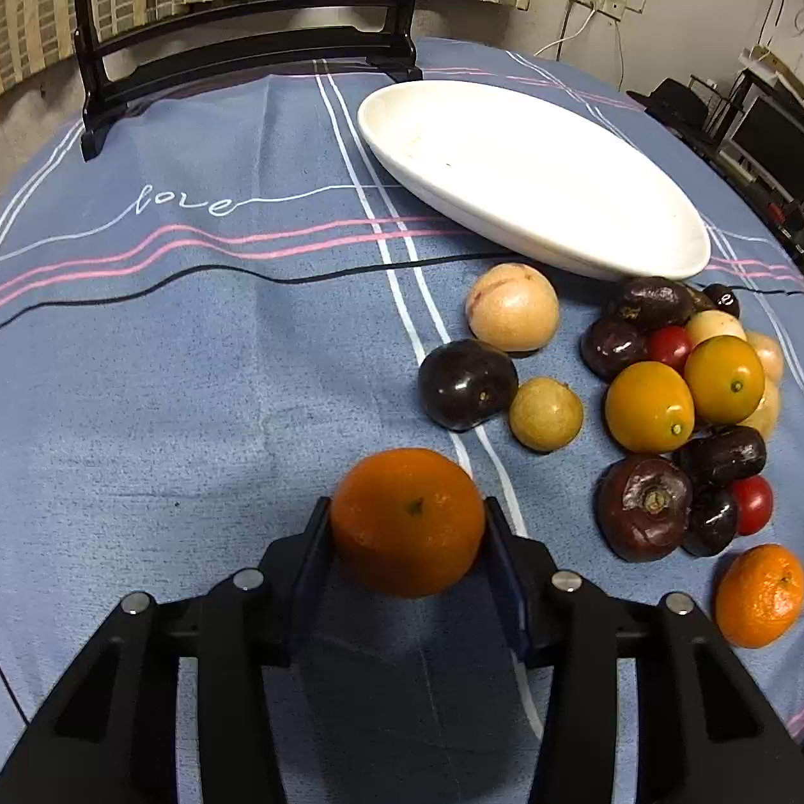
Sliding the small red tomato at x=670, y=344 straight sideways out of the frame, which way is the shorter trip, right or left?
right
Suppose the picture is spun 180°: on which side of the dark purple fruit at x=468, y=382 does the small red tomato at x=670, y=344 land, left or right?
left
Seen through the back of a slide of this image, which side holds the white plate at x=539, y=180, left or right?
left
Splitting the image down the middle and listing items per half, on which half's list, left or right, does the yellow-green fruit at x=546, y=413 not appear?
left
To slide the yellow-green fruit at x=546, y=413 to the nearest side edge of the photo, which way should it move, right or left?
right
